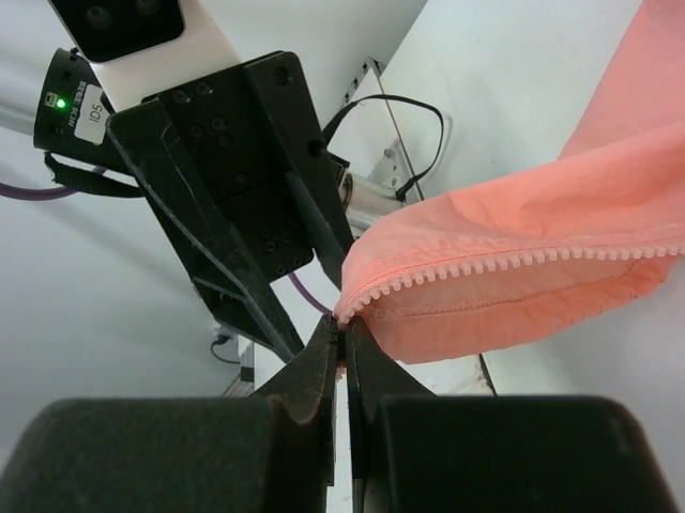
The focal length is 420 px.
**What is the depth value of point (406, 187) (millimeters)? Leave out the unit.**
476

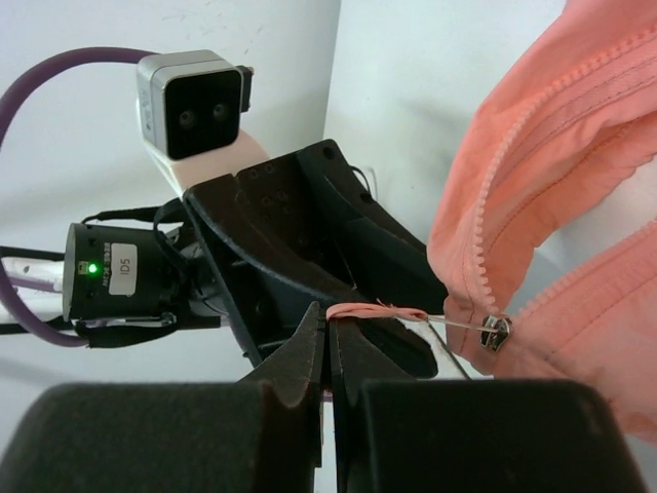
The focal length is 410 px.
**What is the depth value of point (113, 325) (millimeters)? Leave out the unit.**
245

